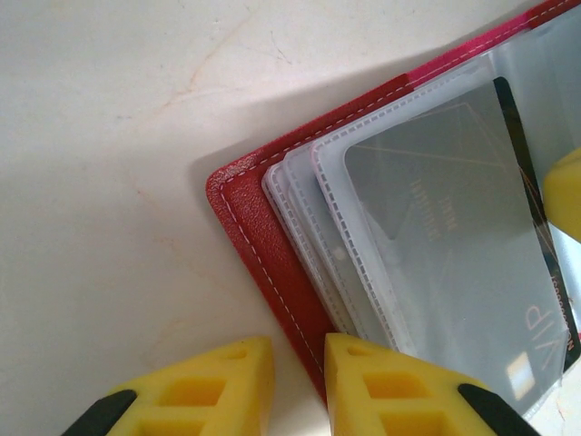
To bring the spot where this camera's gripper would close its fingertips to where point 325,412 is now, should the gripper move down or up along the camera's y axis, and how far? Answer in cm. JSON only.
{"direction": "down", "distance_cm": 1.9}

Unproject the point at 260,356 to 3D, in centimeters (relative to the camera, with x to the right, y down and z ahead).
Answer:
(-0.7, 3.0, 7.8)

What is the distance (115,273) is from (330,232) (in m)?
0.049

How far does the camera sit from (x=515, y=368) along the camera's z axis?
0.099 metres

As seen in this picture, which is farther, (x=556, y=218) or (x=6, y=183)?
(x=556, y=218)

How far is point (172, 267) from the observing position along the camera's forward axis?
8.3 cm

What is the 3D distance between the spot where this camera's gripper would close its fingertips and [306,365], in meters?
0.005

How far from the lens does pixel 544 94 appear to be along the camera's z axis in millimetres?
101

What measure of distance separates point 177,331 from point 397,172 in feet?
0.209

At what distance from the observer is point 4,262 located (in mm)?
74

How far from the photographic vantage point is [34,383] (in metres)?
0.078

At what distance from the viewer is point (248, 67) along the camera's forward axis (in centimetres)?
8.3

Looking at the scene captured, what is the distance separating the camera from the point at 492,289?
93 mm

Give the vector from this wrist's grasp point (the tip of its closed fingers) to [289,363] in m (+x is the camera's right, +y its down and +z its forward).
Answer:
(-0.002, 0.004, 0.000)

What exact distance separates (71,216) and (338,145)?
0.060 metres

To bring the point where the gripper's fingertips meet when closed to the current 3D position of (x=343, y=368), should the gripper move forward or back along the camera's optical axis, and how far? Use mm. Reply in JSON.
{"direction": "back", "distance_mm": 23}

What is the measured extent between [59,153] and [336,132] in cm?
6.0

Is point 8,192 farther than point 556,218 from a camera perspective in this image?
No

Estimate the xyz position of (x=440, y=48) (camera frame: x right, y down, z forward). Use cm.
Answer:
(4.0, -4.5, 9.5)

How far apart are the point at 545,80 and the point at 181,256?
4.40 inches

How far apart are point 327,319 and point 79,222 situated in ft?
0.203

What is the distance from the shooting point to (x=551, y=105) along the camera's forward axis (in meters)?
0.102

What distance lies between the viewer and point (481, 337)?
0.093 meters

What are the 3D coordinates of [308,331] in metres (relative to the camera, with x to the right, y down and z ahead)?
(0.004, 0.029, 0.091)
